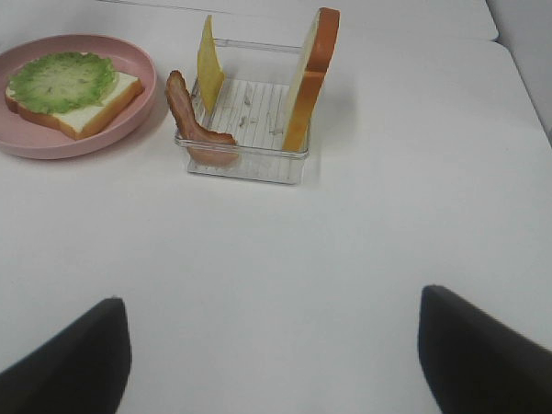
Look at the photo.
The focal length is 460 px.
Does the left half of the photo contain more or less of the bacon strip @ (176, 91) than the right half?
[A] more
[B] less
A
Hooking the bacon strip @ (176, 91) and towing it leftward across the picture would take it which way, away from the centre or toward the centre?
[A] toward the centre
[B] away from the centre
B
